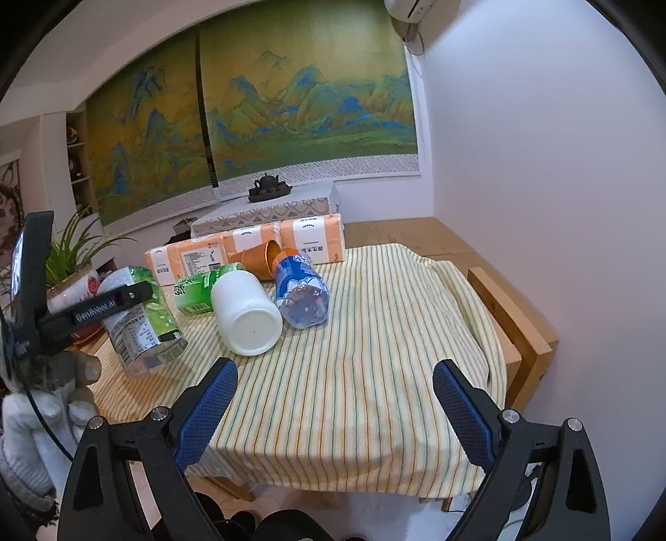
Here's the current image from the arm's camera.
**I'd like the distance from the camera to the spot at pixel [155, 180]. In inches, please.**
63.2

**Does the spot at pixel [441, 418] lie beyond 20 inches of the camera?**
no

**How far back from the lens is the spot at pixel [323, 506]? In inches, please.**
26.4

